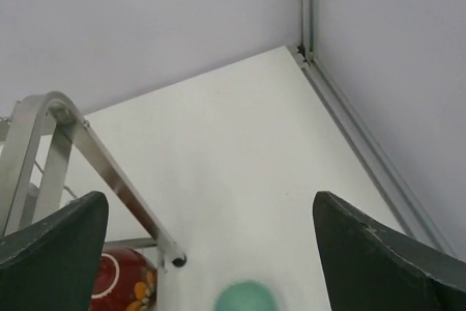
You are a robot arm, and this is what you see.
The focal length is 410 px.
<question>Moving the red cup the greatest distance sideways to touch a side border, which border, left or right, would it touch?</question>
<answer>right</answer>
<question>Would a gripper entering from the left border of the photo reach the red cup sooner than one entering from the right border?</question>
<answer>yes</answer>
